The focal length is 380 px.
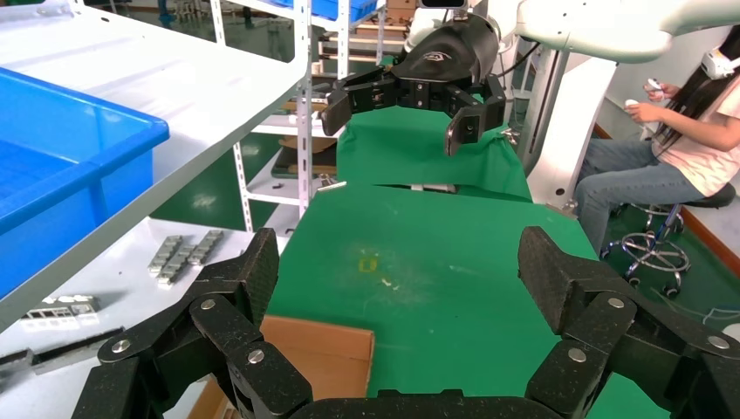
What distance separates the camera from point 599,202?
5.617 ft

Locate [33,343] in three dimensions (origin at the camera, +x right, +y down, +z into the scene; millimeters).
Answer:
(-590, 226, 658)

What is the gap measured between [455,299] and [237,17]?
4928mm

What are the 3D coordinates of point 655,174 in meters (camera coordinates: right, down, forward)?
(1.227, -0.172, 1.620)

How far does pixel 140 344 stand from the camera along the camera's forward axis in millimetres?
94

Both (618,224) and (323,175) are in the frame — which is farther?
(618,224)

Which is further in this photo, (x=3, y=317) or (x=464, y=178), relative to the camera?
(x=464, y=178)

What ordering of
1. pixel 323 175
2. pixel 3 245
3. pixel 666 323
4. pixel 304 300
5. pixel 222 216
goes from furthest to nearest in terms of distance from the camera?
pixel 222 216 > pixel 323 175 > pixel 304 300 > pixel 3 245 > pixel 666 323

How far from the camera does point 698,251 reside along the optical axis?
84.63 inches

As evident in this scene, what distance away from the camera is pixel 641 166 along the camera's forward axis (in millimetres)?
1853

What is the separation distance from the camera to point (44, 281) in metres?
0.261

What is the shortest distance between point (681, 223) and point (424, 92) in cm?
264.3

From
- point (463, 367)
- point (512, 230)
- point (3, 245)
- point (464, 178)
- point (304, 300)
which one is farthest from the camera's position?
point (464, 178)

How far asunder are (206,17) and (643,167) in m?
4.656

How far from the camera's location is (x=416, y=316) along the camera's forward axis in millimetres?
599

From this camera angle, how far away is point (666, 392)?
0.098 m

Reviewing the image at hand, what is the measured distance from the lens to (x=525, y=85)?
15.678 ft

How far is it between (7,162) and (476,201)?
2.641ft

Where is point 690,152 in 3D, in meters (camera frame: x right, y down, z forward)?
(1.332, -0.258, 1.567)

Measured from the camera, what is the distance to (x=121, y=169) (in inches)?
12.16

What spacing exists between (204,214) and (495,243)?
1852mm

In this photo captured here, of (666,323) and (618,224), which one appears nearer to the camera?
(666,323)

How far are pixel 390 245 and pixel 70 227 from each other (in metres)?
0.539
